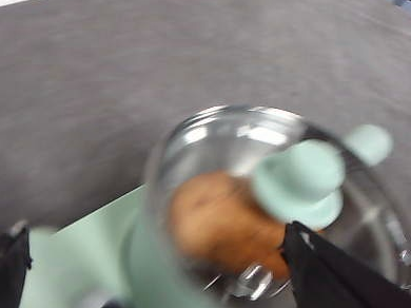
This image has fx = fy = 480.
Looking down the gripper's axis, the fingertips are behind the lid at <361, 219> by 16.7 centimeters.
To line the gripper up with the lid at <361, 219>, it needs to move 13.1 centimeters to the right.
